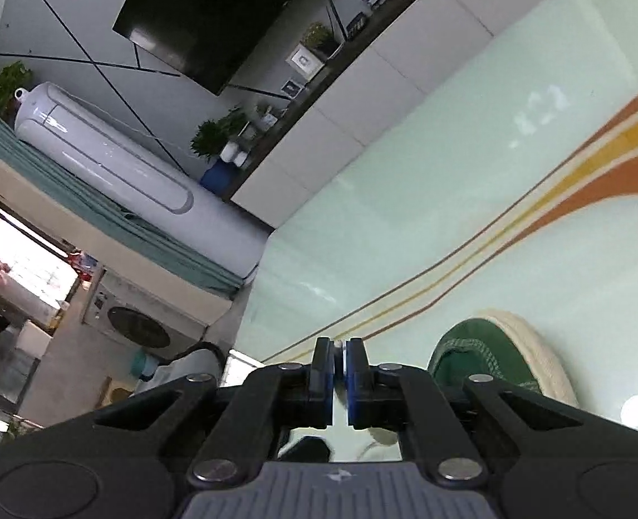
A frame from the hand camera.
The depth of pixel 244,280 exceeds that of pixel 337,140 by 0.61 m.
From the viewpoint of this photo, pixel 241,82 is 2.11 m away.
Between pixel 324,115 and pixel 168,253, the one lying at greater depth is pixel 168,253.
The direct distance between pixel 324,115 and pixel 337,140 works out to 0.14 m.
The estimated depth of pixel 133,68 from the camera is 2.09 m.
The z-distance from the camera to pixel 0,143 is 2.00 m.
